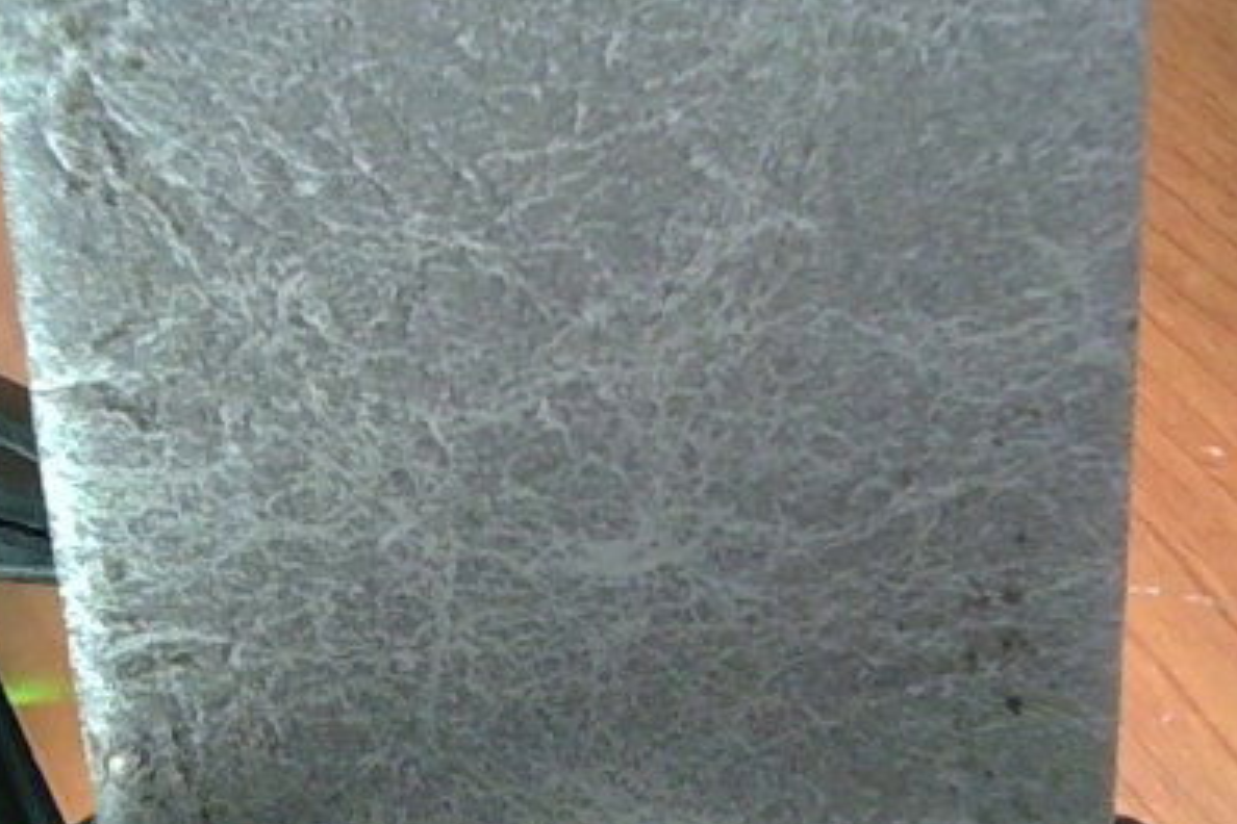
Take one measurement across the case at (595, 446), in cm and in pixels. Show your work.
Actual size ≈ 6.3 cm
Opposite edges: (39, 446), (1126, 446)
Apparent size = 1126 - 39 = 1087 px
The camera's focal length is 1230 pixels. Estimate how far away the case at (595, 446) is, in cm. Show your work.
Distance = focal length · actual size / apparent size = 1230 · 6.3 / 1087 = 7.1 cm
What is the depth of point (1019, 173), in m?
0.07
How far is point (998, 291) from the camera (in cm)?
6.7
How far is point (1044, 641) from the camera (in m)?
0.07
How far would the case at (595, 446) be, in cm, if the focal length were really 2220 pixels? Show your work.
Distance = focal length · actual size / apparent size = 2220 · 6.3 / 1087 = 12.9 cm
